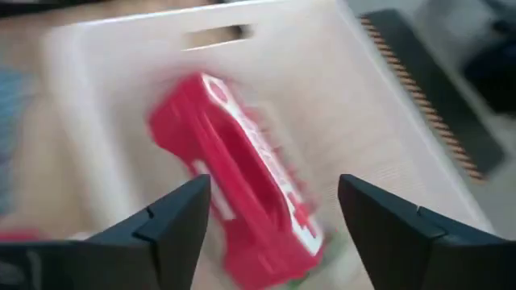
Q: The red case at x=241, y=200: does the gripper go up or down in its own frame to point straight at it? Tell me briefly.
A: It's down in the gripper's frame.
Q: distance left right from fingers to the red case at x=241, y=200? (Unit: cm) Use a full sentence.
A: Compared with the fingertips, the red case at x=241, y=200 sits off to the side by 2.5 centimetres to the left.
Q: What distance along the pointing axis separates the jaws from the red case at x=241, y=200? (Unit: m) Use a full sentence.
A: The remaining forward travel before the fingers are even with the red case at x=241, y=200 is 0.119 metres.
